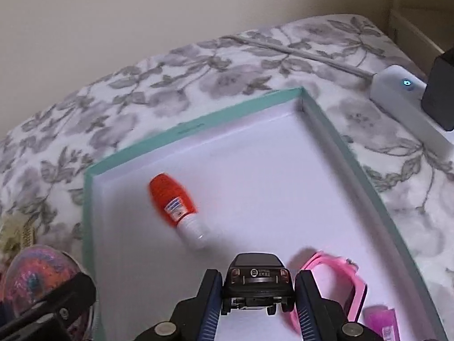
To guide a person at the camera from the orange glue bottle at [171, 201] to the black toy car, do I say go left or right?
right

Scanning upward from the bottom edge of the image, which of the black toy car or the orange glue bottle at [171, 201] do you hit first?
the black toy car

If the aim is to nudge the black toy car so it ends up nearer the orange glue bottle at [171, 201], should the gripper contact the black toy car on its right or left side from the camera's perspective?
right

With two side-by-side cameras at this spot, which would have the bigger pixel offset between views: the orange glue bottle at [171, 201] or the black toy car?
the black toy car

